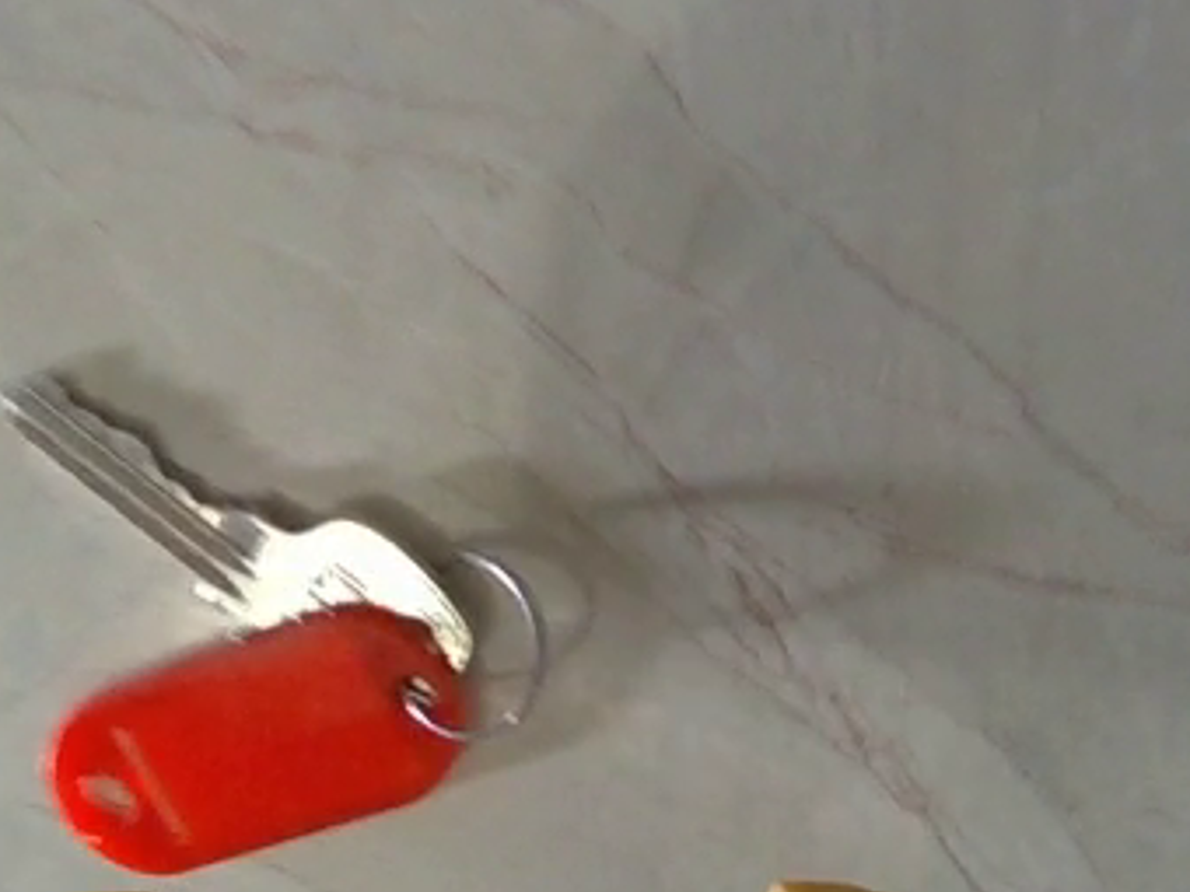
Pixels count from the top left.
Q1. Measured side to side, is the red key larger than 1.4 in?
[A] Yes
[B] No
A1. B

